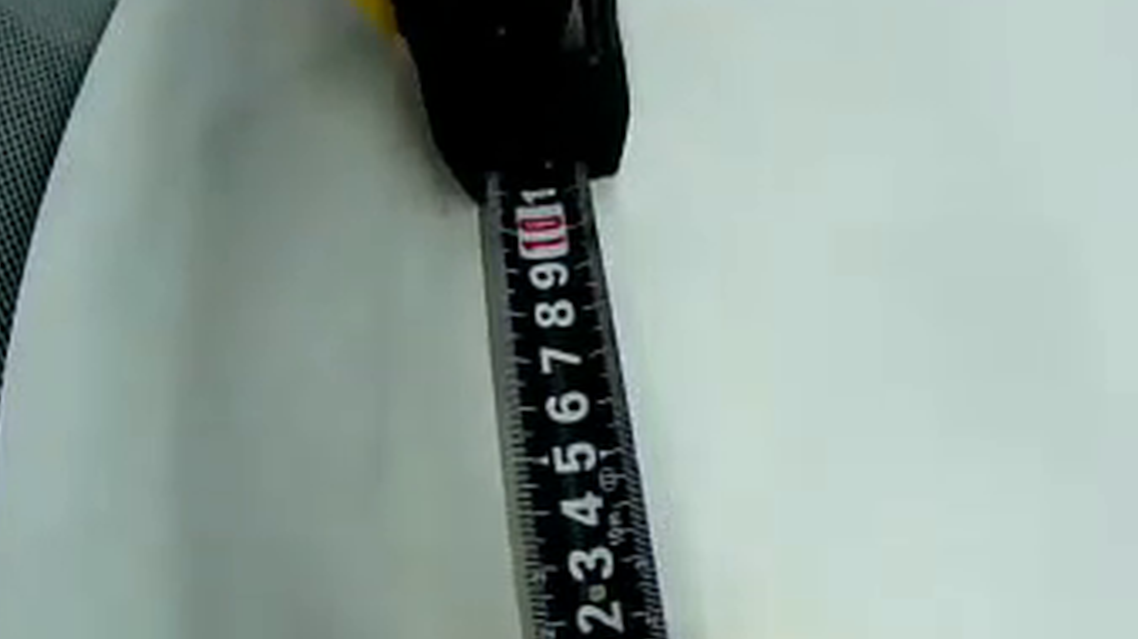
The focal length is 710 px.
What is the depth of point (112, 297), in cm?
16.6
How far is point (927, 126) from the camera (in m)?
0.168
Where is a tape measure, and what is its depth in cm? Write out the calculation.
Position in the image: (587, 563)
Edge pixels: (505, 469), (635, 447)
Span in the image = √((635 - 505)² + (469 - 447)²) = 132 px
Physical span ≈ 2.4 cm
Depth = focal length × physical span / span in the image = 710 × 2.4 / 132 = 12.9 cm
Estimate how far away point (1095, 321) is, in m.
0.146
